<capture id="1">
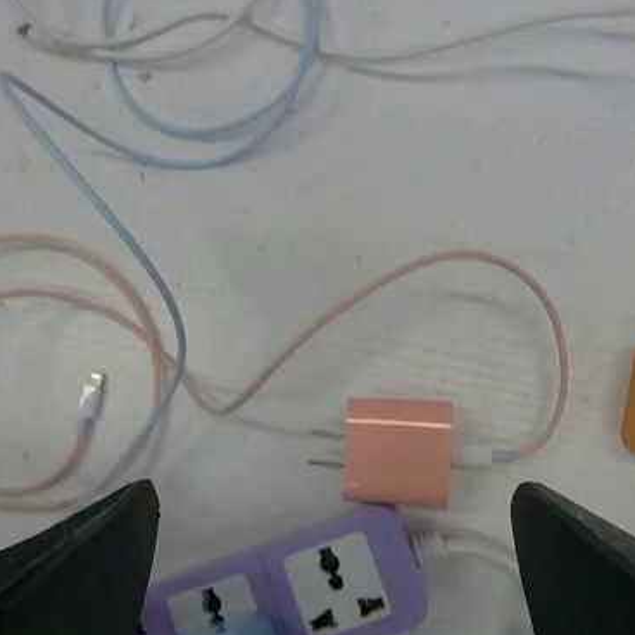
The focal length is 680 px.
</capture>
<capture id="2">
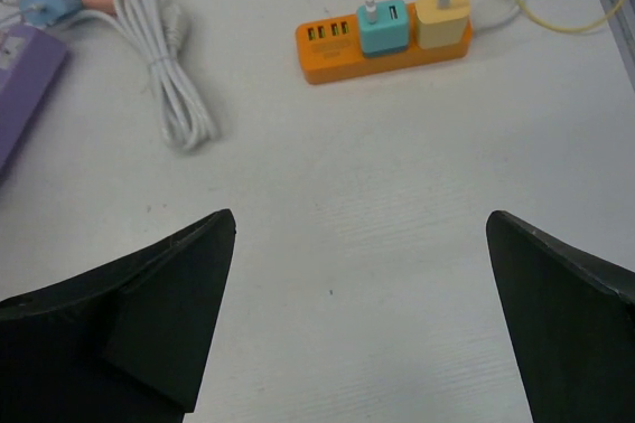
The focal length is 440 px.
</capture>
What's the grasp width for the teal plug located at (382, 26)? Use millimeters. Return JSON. {"answer_mm": 39}
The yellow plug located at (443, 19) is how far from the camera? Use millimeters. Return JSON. {"answer_mm": 349}
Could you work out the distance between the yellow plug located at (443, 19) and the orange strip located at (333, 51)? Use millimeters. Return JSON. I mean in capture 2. {"answer_mm": 102}
